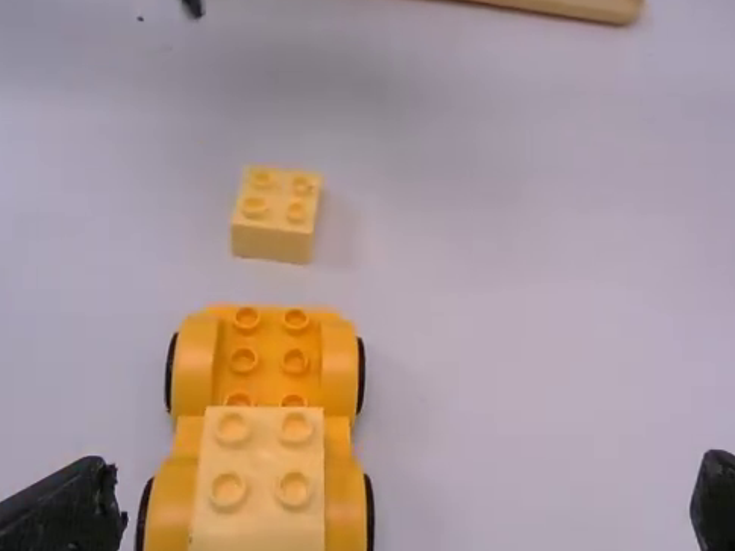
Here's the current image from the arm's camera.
Tell me the distance between the point at column 341, row 389 and the loose block seen at column 276, row 214. (in metres) Answer: Approx. 0.084 m
Work out whether the point at column 35, row 547 or the loose block seen at column 276, row 214 is the more distant one. Answer: The loose block seen at column 276, row 214
Quick one: the pale yellow block seen at column 256, row 524 nearer the lens than the point at column 617, row 306? Return a boolean. Answer: True
The pale yellow block seen at column 256, row 524 and the point at column 397, row 471: distance in metres? Answer: Approx. 0.065 m
Estimate how far from the lens the point at column 397, row 471 is. (in metres) Answer: Approx. 0.199 m
